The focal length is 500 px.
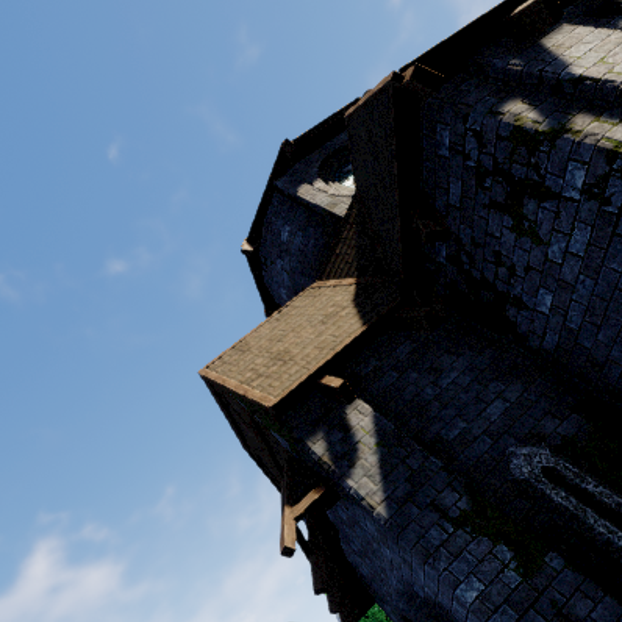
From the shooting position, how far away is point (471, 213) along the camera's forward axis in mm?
6138

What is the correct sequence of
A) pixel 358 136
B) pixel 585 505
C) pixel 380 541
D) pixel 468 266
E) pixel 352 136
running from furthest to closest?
pixel 352 136, pixel 358 136, pixel 468 266, pixel 380 541, pixel 585 505

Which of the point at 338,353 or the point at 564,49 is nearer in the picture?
the point at 564,49

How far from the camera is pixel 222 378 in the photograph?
8.36m

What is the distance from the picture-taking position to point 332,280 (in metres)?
10.1

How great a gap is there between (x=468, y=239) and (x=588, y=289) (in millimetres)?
1508

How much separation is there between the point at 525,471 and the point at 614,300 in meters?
2.03

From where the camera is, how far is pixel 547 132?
4914 millimetres

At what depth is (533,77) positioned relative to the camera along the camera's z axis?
5.33 metres

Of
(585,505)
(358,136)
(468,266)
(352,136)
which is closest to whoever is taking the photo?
(585,505)

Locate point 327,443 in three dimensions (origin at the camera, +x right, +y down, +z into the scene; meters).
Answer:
(0.21, 1.68, 6.15)

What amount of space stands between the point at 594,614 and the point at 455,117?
502 cm

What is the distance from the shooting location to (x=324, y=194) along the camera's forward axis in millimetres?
11548

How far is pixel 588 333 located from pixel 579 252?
3.49ft

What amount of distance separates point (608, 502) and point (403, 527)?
213 cm

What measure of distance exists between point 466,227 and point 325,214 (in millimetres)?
5296

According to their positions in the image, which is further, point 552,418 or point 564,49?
point 552,418

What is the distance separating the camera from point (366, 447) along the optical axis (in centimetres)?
602

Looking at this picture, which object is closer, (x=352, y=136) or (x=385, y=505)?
(x=385, y=505)

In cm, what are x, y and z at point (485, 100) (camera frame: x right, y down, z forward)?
(175, -209, 545)

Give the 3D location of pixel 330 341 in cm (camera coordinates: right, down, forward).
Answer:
(28, 48, 731)

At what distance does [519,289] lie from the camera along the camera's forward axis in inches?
246

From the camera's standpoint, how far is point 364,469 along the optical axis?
5.82 m
